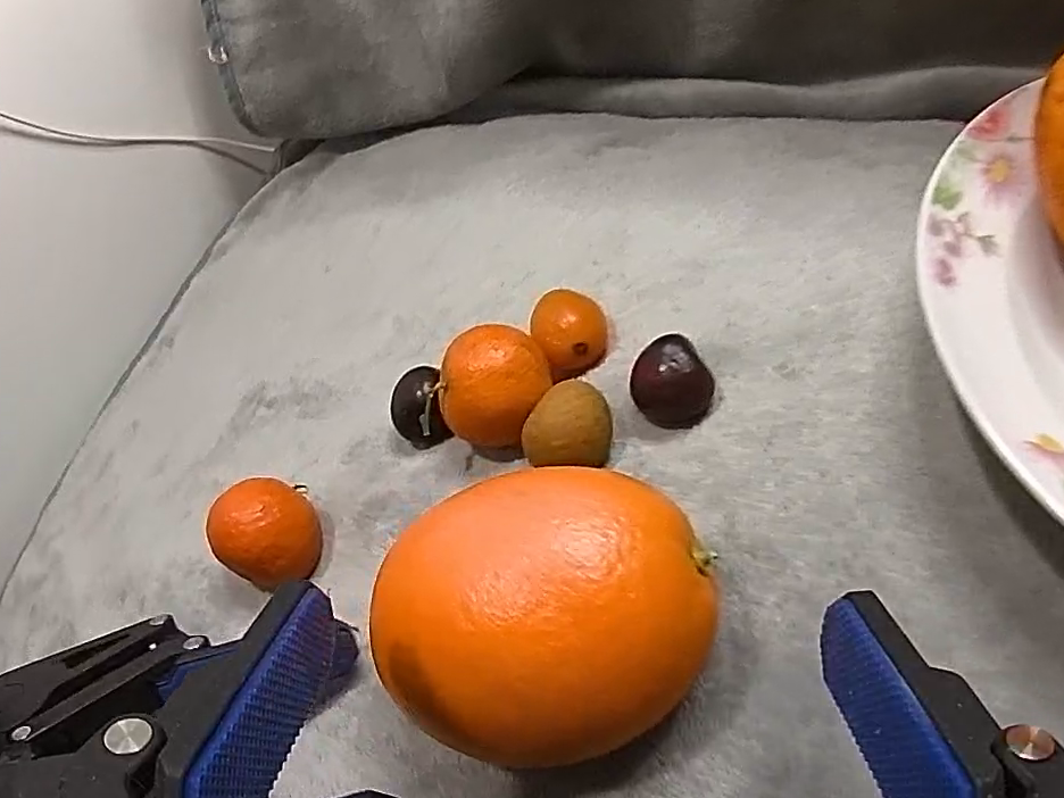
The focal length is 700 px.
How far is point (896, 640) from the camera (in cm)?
9.1
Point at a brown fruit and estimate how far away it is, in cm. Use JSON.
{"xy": [567, 430], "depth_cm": 18.7}
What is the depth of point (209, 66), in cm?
39.6
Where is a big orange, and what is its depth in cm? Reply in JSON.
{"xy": [542, 614], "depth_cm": 11.8}
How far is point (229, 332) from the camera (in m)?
0.346
